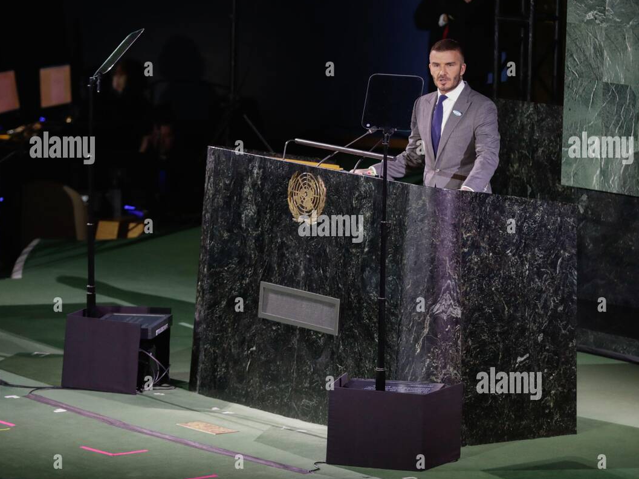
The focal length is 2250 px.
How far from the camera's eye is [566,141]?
14731 millimetres

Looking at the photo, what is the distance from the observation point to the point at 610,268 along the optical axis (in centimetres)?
1455

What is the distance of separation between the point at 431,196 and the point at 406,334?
618mm

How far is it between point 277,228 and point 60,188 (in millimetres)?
11983

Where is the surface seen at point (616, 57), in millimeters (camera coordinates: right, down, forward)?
(1898, -1165, 14343)

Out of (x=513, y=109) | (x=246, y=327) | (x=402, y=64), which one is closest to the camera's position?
(x=246, y=327)

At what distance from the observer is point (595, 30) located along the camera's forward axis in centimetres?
1442

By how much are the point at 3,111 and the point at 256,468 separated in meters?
17.2

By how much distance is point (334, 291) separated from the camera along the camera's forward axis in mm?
10170

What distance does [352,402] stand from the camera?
8.96 meters

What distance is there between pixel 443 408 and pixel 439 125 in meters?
1.75

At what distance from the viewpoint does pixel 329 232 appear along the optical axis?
1021cm

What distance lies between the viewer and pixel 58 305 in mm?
15225

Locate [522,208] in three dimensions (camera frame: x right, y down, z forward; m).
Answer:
(0.88, -0.13, 9.72)

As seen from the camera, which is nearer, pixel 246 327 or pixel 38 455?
pixel 38 455

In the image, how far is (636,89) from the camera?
1418 cm

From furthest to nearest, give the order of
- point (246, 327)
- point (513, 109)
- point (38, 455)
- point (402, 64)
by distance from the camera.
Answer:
point (402, 64) > point (513, 109) > point (246, 327) > point (38, 455)

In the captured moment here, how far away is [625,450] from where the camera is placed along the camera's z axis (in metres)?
9.86

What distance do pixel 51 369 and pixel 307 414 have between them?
2.46 meters

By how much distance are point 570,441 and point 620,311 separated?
171 inches

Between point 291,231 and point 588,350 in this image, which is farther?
point 588,350

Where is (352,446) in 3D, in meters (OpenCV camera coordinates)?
(0.13, 0.83, 8.99)

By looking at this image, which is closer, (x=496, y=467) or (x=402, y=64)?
(x=496, y=467)
